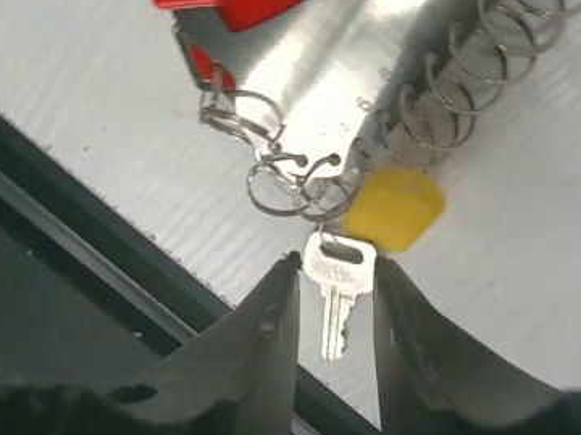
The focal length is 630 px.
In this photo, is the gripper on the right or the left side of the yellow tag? left
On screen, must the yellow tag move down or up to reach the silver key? down
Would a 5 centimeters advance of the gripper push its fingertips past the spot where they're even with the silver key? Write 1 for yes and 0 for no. 1
